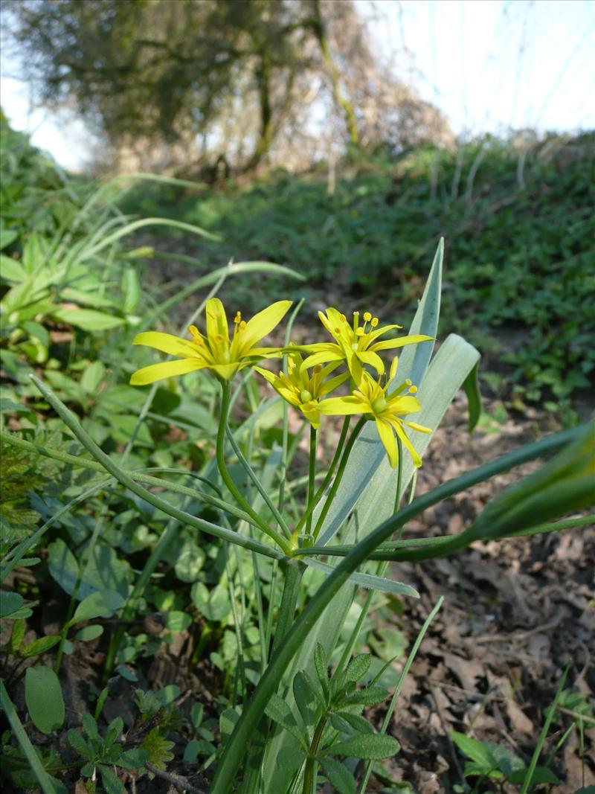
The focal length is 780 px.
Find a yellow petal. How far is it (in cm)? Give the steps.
Location: (165, 370)
Endpoints: (130, 379), (204, 362)
Span in the image = √((204 - 130)² + (379 - 362)²) = 76 px
Actual span ≈ 1.1 cm
Distance from the camera = focal length · actual span / span in the image = 780 · 1.1 / 76 = 11.3 cm
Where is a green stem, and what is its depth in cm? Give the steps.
Location: (142, 492)
Endpoints: (33, 379), (282, 558)
Span in the image = √((282 - 33)² + (558 - 379)²) = 307 px
Actual span ≈ 4.5 cm
Distance from the camera = focal length · actual span / span in the image = 780 · 4.5 / 307 = 11.4 cm
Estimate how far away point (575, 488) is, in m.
0.087
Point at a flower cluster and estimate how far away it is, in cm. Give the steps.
Location: (304, 369)
Endpoints: (140, 333), (416, 391)
Span in the image = √((416 - 140)² + (391 - 333)²) = 282 px
Actual span ≈ 4.5 cm
Distance from the camera = focal length · actual span / span in the image = 780 · 4.5 / 282 = 12.4 cm
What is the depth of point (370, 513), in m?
0.165
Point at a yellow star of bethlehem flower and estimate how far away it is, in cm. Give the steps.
Location: (213, 344)
Endpoints: (133, 372), (288, 307)
Span in the image = √((288 - 133)² + (372 - 307)²) = 168 px
Actual span ≈ 2.6 cm
Distance from the camera = focal length · actual span / span in the image = 780 · 2.6 / 168 = 12.1 cm
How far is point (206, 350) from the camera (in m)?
0.124
